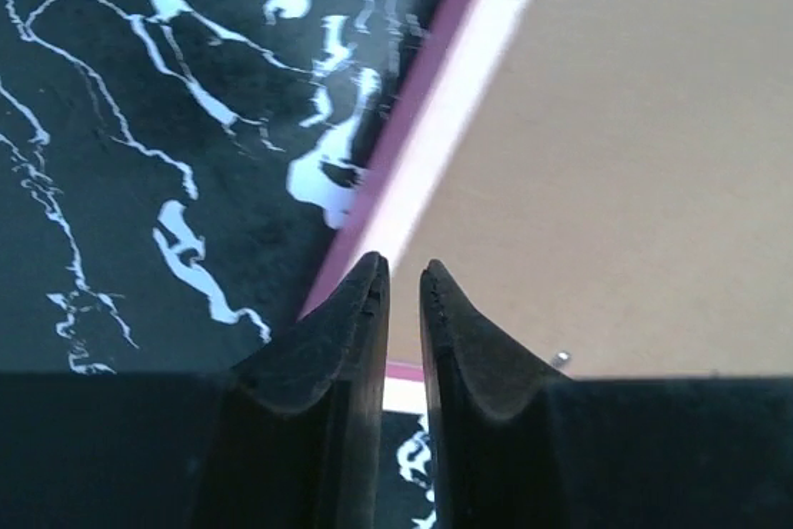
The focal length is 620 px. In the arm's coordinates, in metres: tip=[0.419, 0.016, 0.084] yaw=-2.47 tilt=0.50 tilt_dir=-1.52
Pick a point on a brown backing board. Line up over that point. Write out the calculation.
Brown backing board: at (732, 199)
Spot straight below the gripper: (344, 160)
Error right in the image ≈ 0.159 m
Error up in the image ≈ -0.034 m
Image right, in the arm's axes = (cos(yaw), sin(yaw)) = (cos(-2.47), sin(-2.47)) = (-0.783, -0.622)
Image up, in the arm's axes = (-sin(yaw), cos(yaw)) = (0.622, -0.783)
Move = error right × image right + error up × image up = 0.159 × (-0.783, -0.622) + (-0.034) × (0.622, -0.783) = (-0.146, -0.072) m
Target = tip + move = (0.419, 0.016) + (-0.146, -0.072) = (0.273, -0.056) m
Length of the move = √((-0.146)² + (-0.072)²) = 0.163 m
Lined up before moving (within 0.02 m)? 0.163 ≥ 0.02, so no
